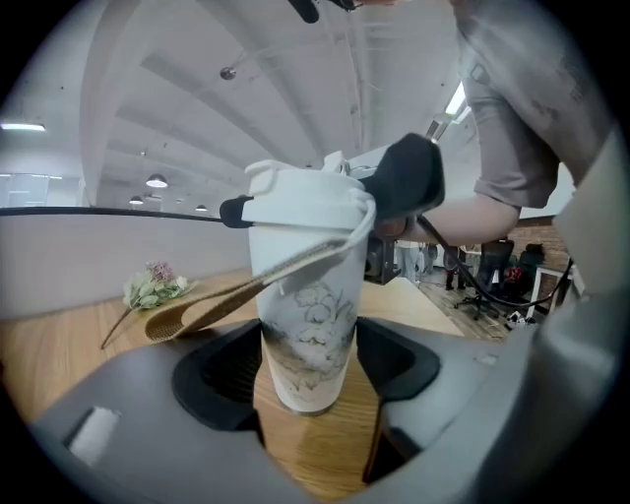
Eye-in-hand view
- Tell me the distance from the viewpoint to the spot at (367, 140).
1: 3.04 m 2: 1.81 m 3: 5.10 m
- 1
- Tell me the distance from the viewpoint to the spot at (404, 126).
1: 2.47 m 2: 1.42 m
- 1
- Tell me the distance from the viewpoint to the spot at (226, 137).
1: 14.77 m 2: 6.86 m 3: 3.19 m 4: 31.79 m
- 3
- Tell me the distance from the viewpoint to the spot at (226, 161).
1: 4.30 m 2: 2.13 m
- 1
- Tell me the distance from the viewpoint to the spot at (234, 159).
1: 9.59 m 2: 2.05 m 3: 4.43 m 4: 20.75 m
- 3
